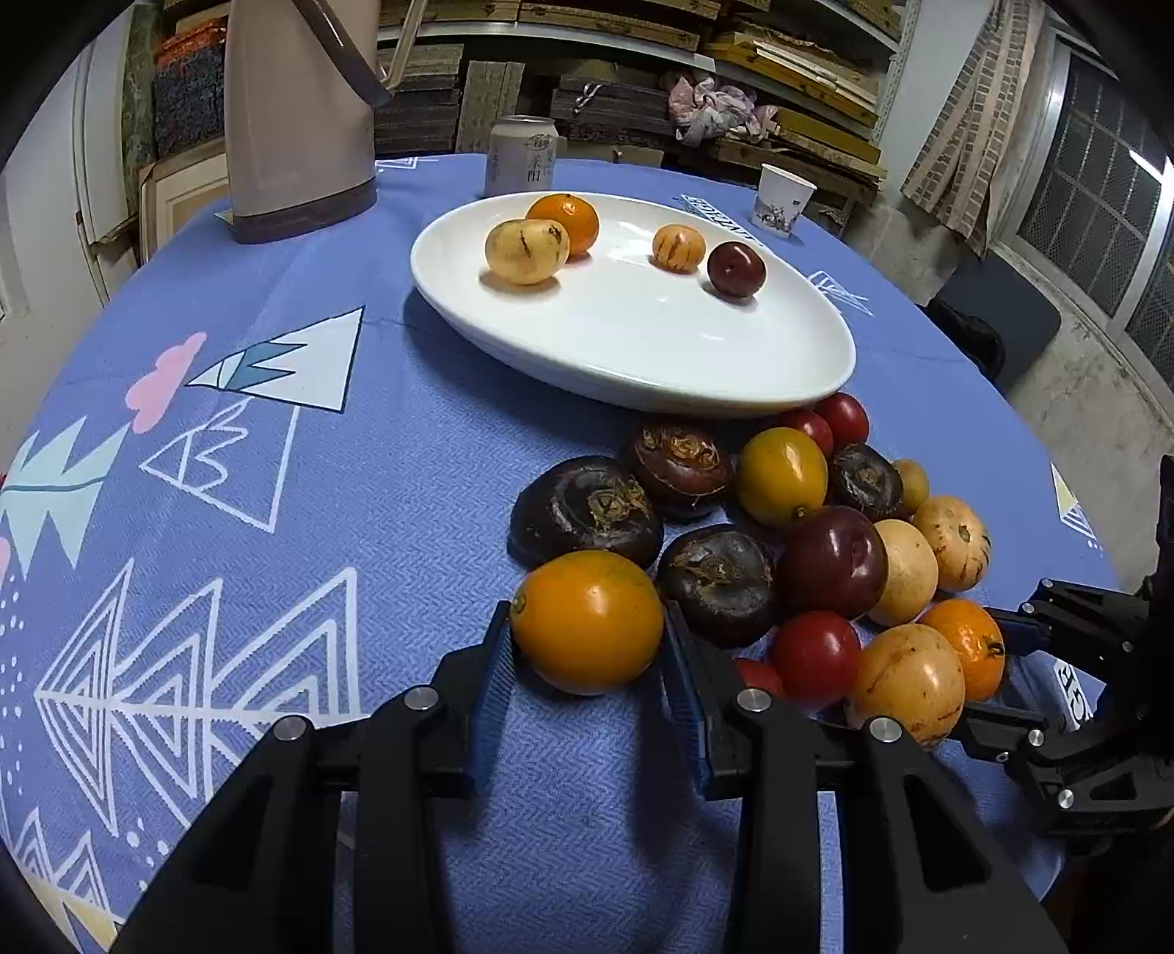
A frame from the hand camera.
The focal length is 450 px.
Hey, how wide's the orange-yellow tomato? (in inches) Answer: 1.4
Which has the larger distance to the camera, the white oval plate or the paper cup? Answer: paper cup
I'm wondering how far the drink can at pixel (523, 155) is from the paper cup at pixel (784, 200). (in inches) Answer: 12.4
